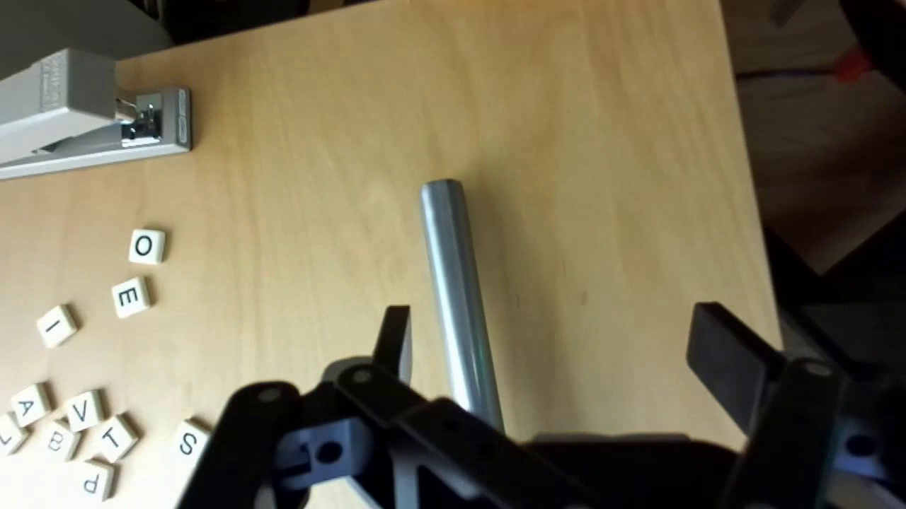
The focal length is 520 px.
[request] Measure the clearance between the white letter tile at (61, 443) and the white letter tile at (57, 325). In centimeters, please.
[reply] 4cm
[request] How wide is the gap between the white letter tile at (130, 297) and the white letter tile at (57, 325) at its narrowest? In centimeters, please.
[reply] 3cm
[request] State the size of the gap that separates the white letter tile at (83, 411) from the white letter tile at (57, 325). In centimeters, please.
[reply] 3cm
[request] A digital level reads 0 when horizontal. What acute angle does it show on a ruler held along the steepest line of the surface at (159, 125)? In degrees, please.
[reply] 7°
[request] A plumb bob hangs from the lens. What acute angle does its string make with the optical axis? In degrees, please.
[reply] 13°
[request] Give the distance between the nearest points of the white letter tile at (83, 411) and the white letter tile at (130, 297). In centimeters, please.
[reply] 4cm
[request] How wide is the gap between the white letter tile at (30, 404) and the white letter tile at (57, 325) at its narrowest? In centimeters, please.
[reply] 2cm
